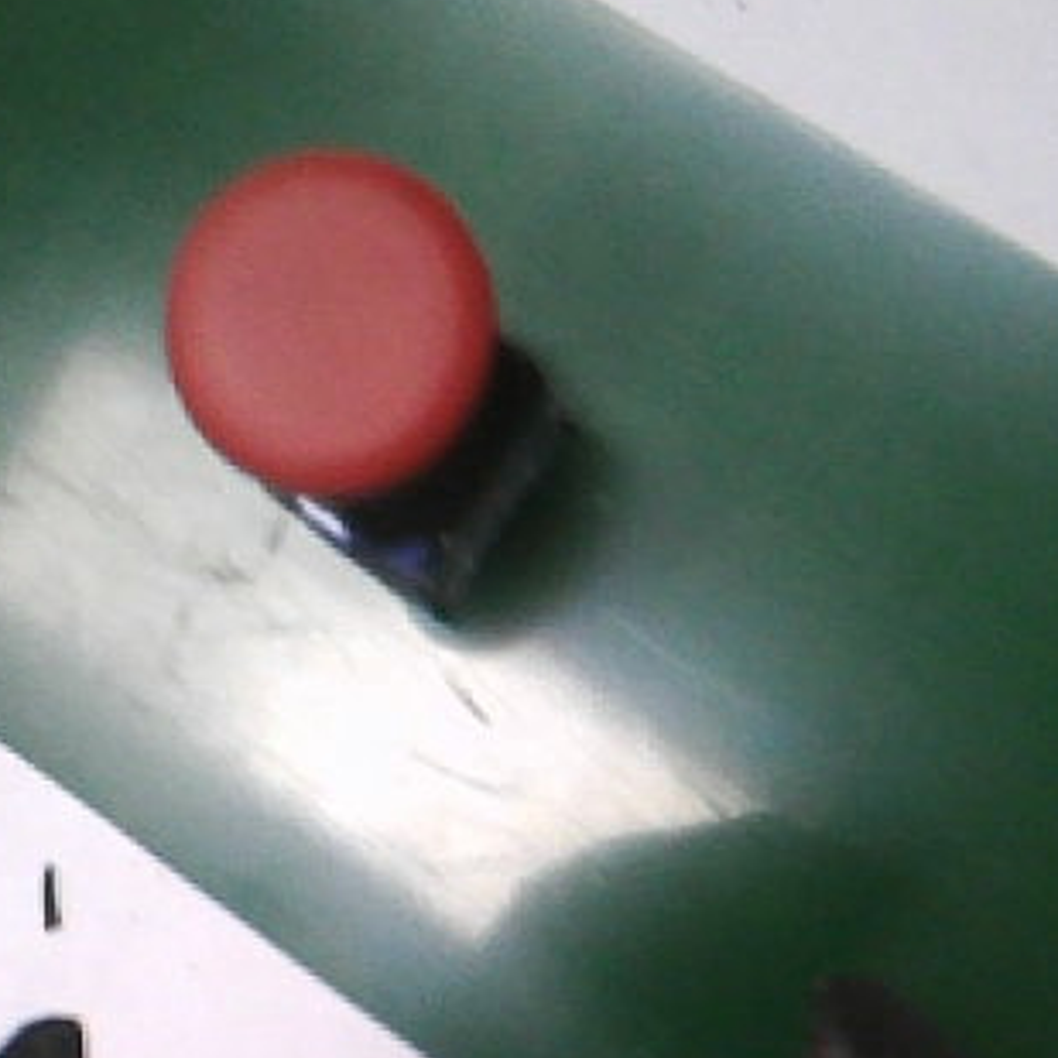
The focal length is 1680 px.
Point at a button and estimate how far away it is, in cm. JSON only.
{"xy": [333, 303], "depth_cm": 14.6}
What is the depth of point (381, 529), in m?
0.187
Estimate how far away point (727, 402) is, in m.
0.253
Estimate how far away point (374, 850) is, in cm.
25.4
